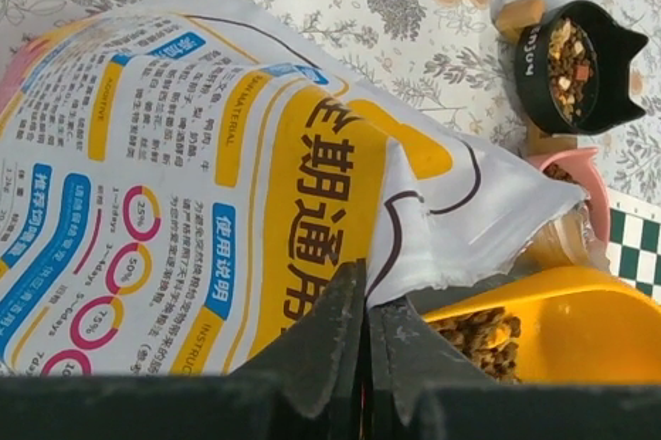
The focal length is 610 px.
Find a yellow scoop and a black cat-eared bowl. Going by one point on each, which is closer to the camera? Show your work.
Yellow scoop: pixel (603, 337), depth ~ 22.5 cm
Black cat-eared bowl: pixel (616, 43), depth ~ 59.7 cm
Compare the depths: 22.5 < 59.7
Closer to the camera: yellow scoop
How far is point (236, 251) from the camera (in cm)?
17.7
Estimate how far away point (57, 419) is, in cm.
3.2
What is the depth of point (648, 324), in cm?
21.3
